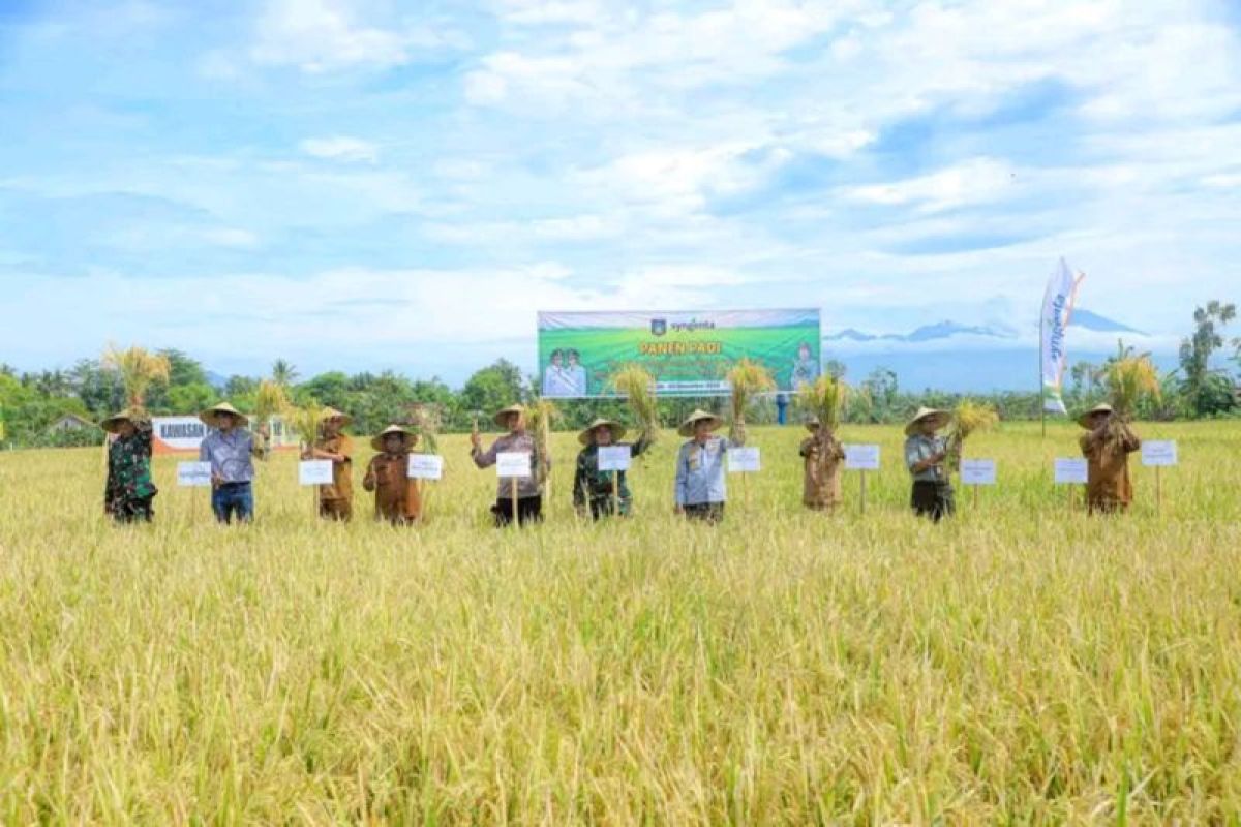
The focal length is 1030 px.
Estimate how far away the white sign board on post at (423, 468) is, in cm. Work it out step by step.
Edge pixels: (407, 466), (442, 466)
Actual size: about 28.8 cm
Size in pixels = 442 - 407 = 35 px
Distance = focal length * actual size / size in pixels = 1030 * 28.8 / 35 = 847.5 cm
